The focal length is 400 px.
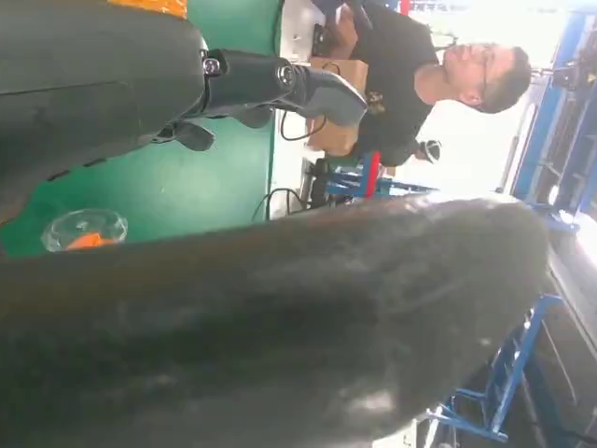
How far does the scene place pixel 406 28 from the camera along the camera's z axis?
3.806 ft

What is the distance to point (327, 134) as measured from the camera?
0.956 meters

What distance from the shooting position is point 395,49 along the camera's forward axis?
1151 mm

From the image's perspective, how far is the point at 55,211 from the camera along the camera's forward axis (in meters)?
0.333

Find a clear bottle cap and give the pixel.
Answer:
[84, 230]

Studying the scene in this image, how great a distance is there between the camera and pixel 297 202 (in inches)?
41.46

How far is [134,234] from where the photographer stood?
445 millimetres
